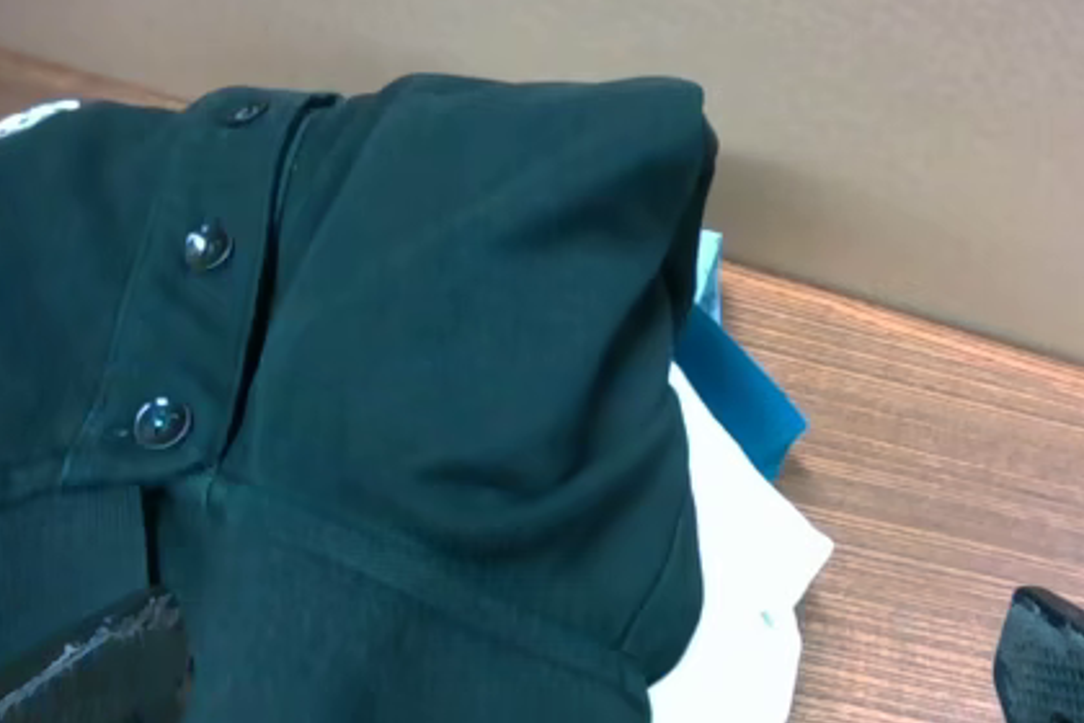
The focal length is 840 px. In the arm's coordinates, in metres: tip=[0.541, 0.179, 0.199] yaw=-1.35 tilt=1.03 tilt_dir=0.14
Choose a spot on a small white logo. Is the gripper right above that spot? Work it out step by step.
Small white logo: at (34, 114)
Spot straight below the gripper: (539, 721)
Gap right in the picture: about -0.137 m
Gap up in the picture: about 0.137 m
Picture right, in the arm's axes = (cos(yaw), sin(yaw)) = (cos(-1.35), sin(-1.35)) = (0.219, -0.976)
Picture up, in the arm's axes = (-sin(yaw), cos(yaw)) = (0.976, 0.219)
Move = gap right * picture right + gap up * picture up = -0.137 * (0.219, -0.976) + 0.137 * (0.976, 0.219) = (0.104, 0.164) m
Goal = tip + move = (0.541, 0.179) + (0.104, 0.164) = (0.645, 0.343) m
Length of the move = sqrt(0.104^2 + 0.164^2) = 0.194 m
Lined up (within 0.02 m)? 0.194 >= 0.02, so no
